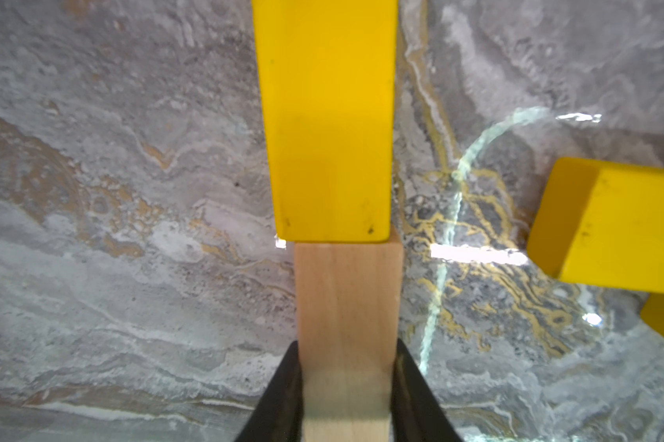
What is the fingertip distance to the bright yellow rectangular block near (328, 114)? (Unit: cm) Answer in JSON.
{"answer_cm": 7.8}
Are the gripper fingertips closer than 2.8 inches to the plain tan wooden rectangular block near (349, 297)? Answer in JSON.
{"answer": true}
